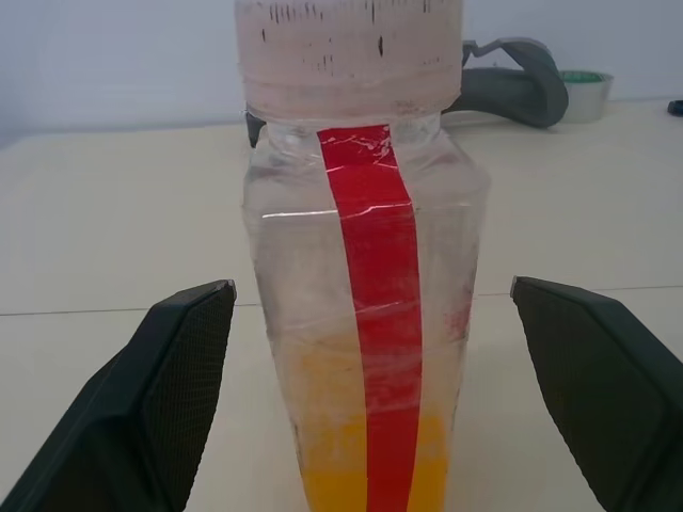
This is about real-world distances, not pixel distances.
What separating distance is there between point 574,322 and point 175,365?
0.069 m

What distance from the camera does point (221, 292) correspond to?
0.089 m

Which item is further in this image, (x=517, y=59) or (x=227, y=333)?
(x=517, y=59)

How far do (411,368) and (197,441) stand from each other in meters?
0.043

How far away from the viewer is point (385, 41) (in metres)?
0.064

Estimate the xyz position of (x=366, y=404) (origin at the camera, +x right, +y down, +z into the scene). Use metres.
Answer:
(0.005, 0.031, 0.089)

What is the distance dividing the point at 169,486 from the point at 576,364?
72 mm

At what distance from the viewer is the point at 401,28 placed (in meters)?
0.063

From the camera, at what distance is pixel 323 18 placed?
61 mm

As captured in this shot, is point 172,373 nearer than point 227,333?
Yes

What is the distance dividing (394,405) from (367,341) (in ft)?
0.068

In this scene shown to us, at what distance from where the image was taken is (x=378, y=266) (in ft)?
0.239

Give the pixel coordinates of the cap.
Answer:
(350, 43)

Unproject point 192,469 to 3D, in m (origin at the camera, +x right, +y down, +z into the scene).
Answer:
(-0.026, 0.036, 0.072)

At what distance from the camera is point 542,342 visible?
8.7 cm

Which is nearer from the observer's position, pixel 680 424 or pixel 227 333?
pixel 680 424

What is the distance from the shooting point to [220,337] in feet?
0.290

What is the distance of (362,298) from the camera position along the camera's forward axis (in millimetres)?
76
